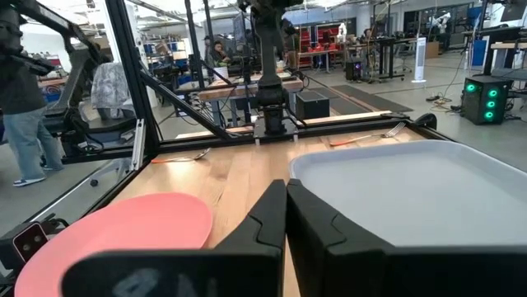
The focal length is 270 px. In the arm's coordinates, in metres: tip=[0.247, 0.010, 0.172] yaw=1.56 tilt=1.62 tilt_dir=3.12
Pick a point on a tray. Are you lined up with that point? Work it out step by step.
Tray: at (431, 194)
Going straight down, the gripper lands: below the image
Offset right in the image ~ 0.236 m
Offset up in the image ~ 0.278 m
Image right, in the arm's axes = (cos(yaw), sin(yaw)) = (cos(1.56), sin(1.56)) = (0.011, 1.000)
Image up, in the arm's axes = (-sin(yaw), cos(yaw)) = (-1.000, 0.011)
Move = offset right * image right + offset up * image up = 0.236 * (0.011, 1.000) + 0.278 * (-1.000, 0.011) = (-0.275, 0.239) m
Goal = tip + move = (0.247, 0.010) + (-0.275, 0.239) = (-0.028, 0.249) m
Distance to move = sqrt((-0.275)**2 + 0.239**2) = 0.364 m
Lined up (within 0.02 m)? 0.364 >= 0.02, so no
